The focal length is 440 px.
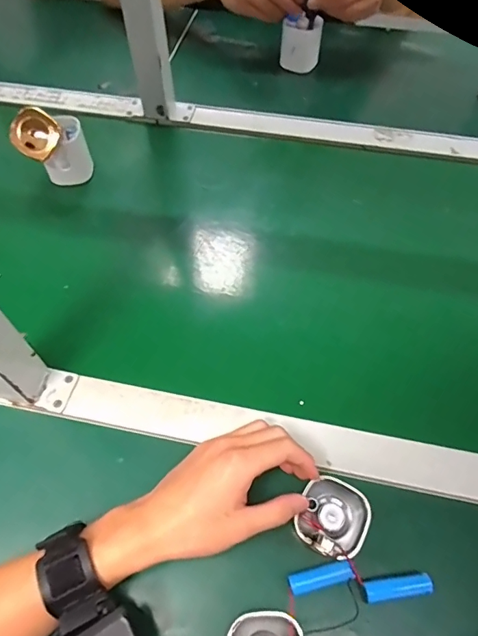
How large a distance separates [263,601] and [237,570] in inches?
1.14

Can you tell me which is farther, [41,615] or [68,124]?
[68,124]

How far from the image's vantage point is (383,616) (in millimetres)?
324

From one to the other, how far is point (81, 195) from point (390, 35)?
636mm

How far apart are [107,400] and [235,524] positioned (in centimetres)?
16.9

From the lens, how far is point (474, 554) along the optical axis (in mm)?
354

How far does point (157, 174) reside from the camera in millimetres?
611

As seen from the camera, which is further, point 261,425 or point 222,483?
point 261,425

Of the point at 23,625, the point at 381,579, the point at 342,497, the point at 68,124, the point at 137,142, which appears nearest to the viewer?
the point at 23,625

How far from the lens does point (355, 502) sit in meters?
0.359

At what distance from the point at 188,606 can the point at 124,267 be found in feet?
1.138

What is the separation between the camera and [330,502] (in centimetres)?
35.9

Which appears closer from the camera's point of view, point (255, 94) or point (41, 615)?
point (41, 615)

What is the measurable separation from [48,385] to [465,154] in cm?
60.0

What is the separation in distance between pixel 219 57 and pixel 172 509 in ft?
2.395

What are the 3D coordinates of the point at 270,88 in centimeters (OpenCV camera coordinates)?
(5.1, -36.9, 71.3)

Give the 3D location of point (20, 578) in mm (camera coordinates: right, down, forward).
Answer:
(-145, 173, 295)

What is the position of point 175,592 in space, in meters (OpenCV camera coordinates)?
(-0.048, 0.209, 0.338)

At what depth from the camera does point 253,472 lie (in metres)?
0.323

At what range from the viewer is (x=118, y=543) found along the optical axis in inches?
12.01

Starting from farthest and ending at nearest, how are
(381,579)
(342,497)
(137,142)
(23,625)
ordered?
(137,142) > (342,497) > (381,579) > (23,625)

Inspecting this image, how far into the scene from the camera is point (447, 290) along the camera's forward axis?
545 millimetres

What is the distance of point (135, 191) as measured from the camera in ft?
1.957
